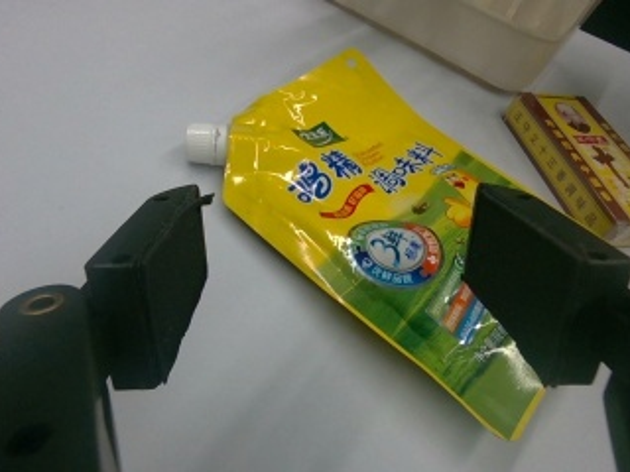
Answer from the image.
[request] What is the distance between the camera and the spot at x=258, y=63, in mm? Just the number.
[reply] 297
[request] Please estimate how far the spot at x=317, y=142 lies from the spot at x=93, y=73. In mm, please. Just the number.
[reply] 143
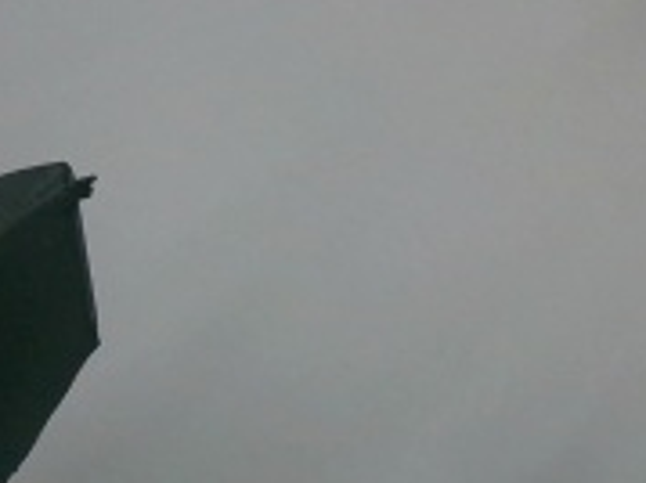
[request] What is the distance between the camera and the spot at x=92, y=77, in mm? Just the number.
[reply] 263
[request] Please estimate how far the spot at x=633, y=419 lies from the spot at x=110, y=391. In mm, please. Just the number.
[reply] 123
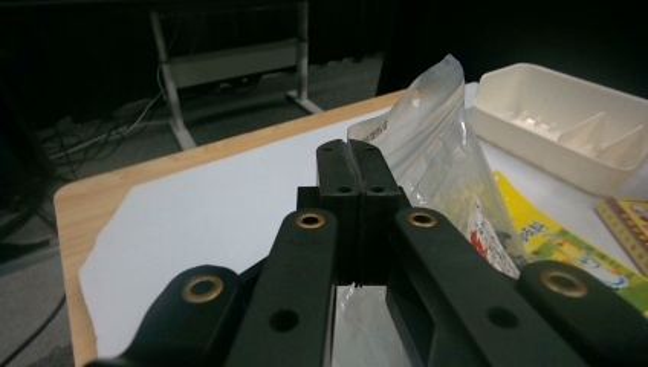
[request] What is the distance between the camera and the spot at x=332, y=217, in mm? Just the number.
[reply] 79
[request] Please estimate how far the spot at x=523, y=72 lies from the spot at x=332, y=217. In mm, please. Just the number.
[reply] 623
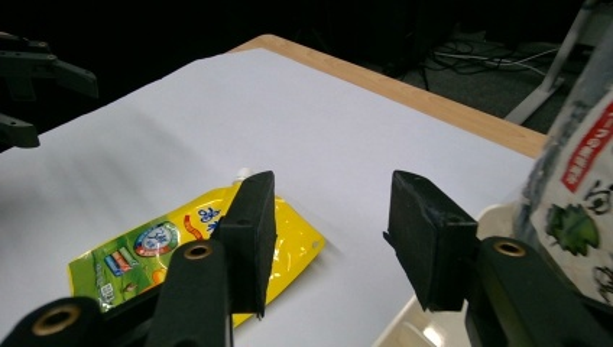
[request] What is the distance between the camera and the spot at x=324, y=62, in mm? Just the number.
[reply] 574
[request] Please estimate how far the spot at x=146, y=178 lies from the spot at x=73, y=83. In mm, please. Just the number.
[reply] 131
